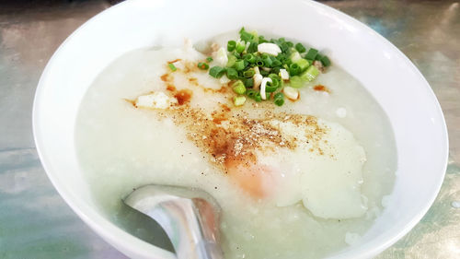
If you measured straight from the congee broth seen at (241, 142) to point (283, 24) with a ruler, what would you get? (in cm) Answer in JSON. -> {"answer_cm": 8}
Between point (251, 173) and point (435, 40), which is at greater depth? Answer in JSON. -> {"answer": "point (435, 40)"}
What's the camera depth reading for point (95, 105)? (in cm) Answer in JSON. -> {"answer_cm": 27}
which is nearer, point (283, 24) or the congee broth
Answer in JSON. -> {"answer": "congee broth"}
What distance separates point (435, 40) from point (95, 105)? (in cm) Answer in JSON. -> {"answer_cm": 22}
